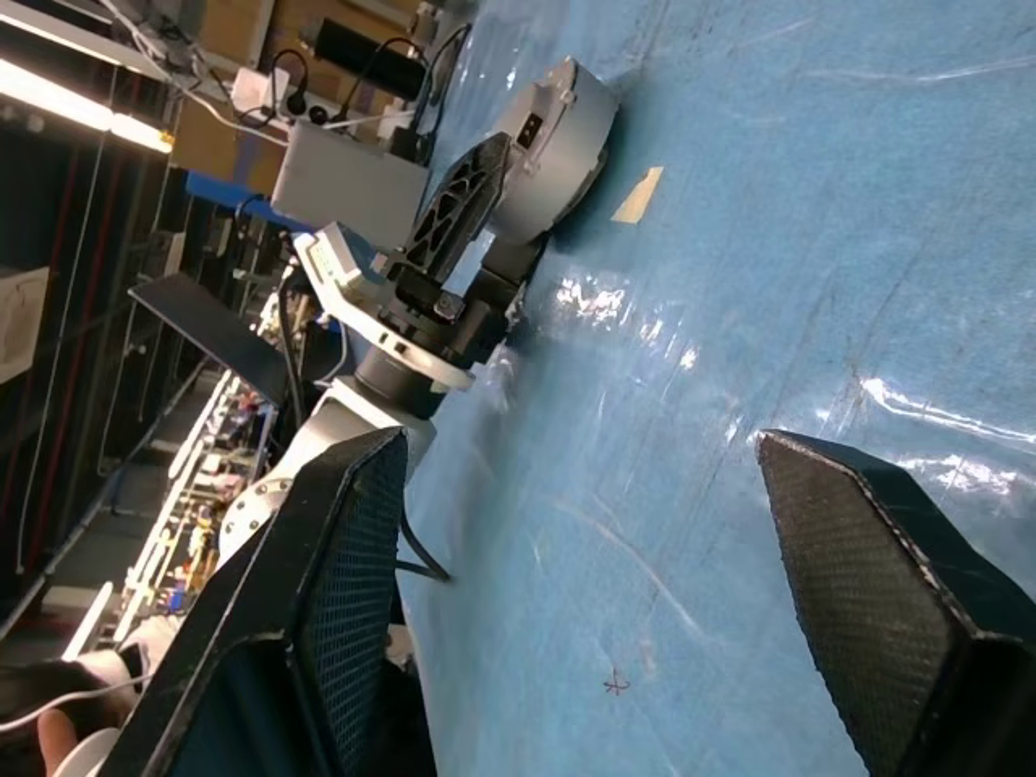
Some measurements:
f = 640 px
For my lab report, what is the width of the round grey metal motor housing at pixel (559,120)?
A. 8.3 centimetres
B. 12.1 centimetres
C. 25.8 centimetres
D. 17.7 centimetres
A
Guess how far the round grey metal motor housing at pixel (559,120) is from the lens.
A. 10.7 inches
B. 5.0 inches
A
